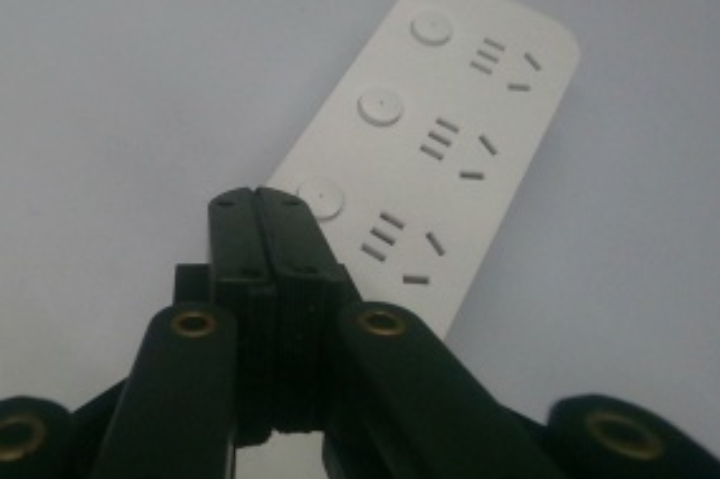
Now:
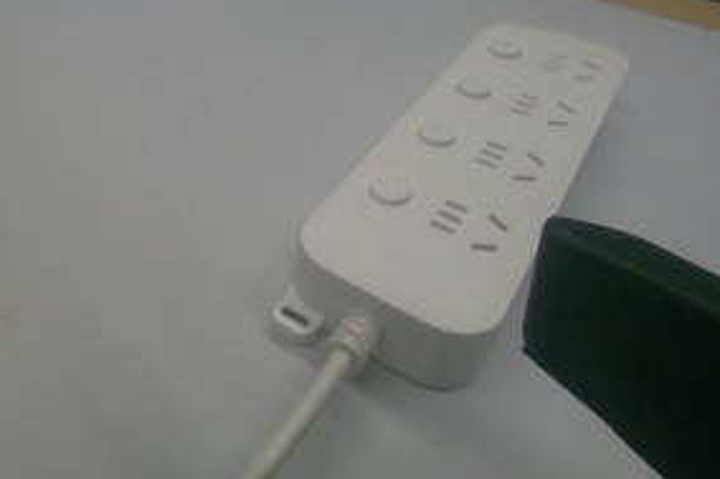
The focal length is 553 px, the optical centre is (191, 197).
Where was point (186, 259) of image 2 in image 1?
[9, 361]
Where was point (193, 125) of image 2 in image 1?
[32, 128]
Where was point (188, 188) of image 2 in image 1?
[19, 241]
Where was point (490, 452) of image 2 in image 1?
out of view
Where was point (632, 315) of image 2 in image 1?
on the gripper
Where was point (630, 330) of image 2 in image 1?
on the gripper
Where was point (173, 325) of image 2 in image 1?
out of view
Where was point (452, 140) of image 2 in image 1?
[337, 213]
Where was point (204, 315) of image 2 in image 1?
hidden
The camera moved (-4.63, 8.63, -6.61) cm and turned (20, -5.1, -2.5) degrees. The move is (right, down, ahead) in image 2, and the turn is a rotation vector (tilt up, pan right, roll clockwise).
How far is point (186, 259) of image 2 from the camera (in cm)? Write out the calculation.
Match in image 1: (9, 361)
Lens distortion: small
Without the rotation = (9, 361) rotated by (-20, 5.1, 2.5) degrees = (22, 588)
Parallax in y = 588 - 259 = 329 px
Pixels from centre = 588 - 197 = 391 px
Depth = (focal length * move down - pixels from centre * move ahead) / parallax = (553 * 8.63 - 391 * (-6.61)) / 329 = (4772.39 - (-2584.51)) / 329 = 7356.9 / 329 = 22.4 cm
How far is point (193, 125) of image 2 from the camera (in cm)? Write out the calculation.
Match in image 1: (32, 128)
Lens distortion: small
Without the rotation = (32, 128) rotated by (-20, 5.1, 2.5) degrees = (81, 317)
Parallax in y = 317 - 125 = 192 px
Pixels from centre = 317 - 197 = 120 px
Depth = (focal length * move down - pixels from centre * move ahead) / parallax = (553 * 8.63 - 120 * (-6.61)) / 192 = (4772.39 - (-793.2)) / 192 = 5565.59 / 192 = 29.0 cm
